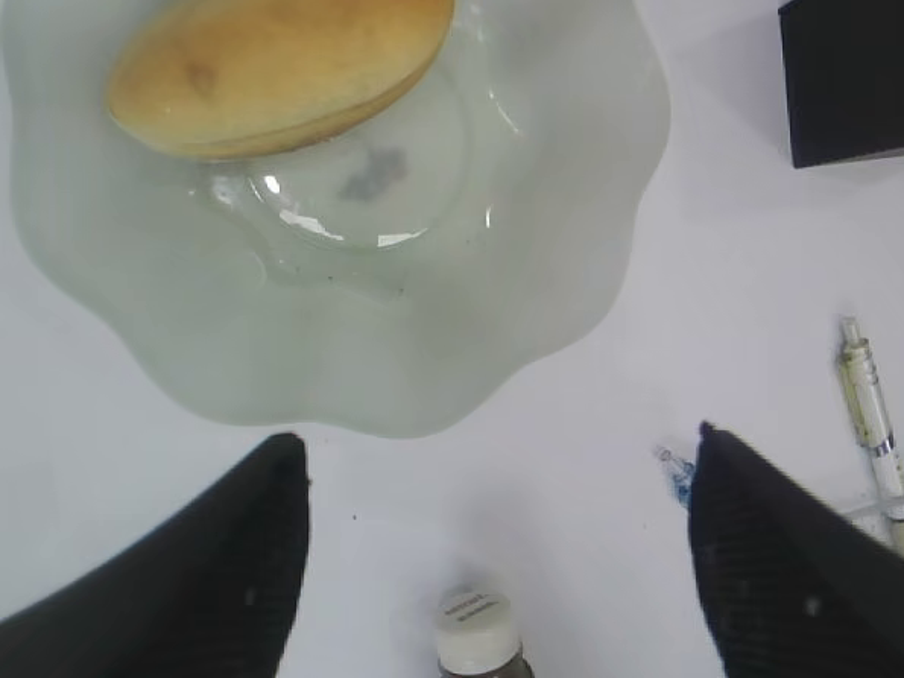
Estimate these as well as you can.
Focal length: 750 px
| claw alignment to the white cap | Left 1 cm, down 15 cm. |
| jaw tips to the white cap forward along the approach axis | 11 cm. |
